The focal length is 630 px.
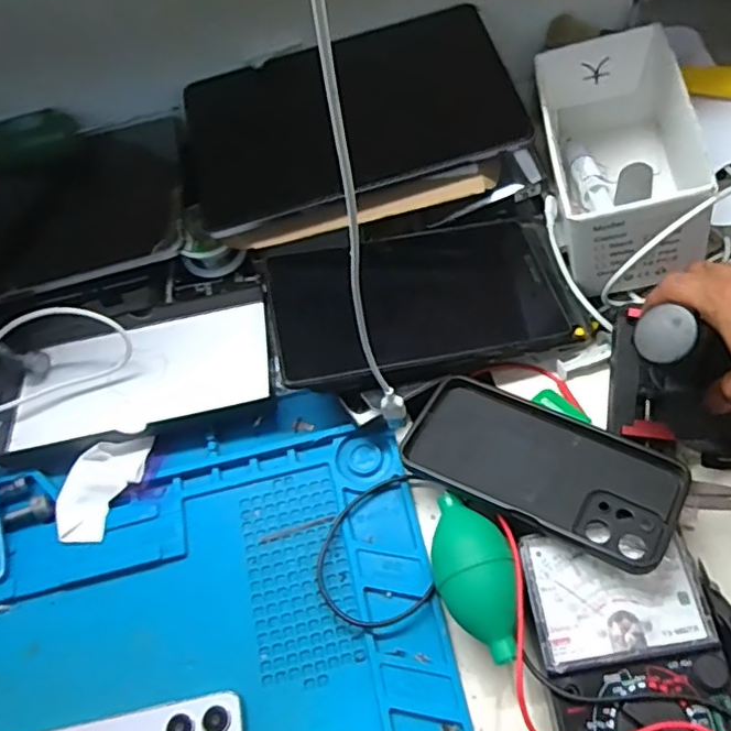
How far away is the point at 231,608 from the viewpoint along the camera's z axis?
1.357ft

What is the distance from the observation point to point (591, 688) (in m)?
0.33

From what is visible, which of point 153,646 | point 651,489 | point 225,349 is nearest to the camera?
point 651,489

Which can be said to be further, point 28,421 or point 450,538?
point 28,421

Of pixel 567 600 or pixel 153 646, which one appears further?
pixel 153 646

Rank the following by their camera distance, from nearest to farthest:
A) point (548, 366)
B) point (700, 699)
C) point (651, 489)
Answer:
point (700, 699) < point (651, 489) < point (548, 366)

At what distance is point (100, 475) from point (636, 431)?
371 millimetres

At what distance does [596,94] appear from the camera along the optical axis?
20.32 inches

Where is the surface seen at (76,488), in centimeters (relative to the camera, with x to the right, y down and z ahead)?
(-20.0, 8.7, 45.7)

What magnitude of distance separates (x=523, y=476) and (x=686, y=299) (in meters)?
0.14

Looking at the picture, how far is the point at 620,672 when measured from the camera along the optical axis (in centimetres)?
33.3

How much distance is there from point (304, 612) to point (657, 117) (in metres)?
0.49

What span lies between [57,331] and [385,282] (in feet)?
0.85

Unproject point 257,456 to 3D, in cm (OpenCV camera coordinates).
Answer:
(-7.6, 6.6, 45.7)

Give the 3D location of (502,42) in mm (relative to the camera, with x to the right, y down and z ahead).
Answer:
(126, -291, 573)

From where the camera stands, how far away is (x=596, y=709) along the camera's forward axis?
0.33 meters

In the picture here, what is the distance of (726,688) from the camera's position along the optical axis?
12.55 inches

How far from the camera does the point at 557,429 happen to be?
1.350ft

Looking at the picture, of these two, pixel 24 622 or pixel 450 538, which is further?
pixel 24 622

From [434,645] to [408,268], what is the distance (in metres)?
0.30

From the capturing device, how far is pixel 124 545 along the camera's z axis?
437 millimetres

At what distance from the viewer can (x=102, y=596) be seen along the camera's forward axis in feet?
1.40

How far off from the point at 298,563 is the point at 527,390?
20.3cm
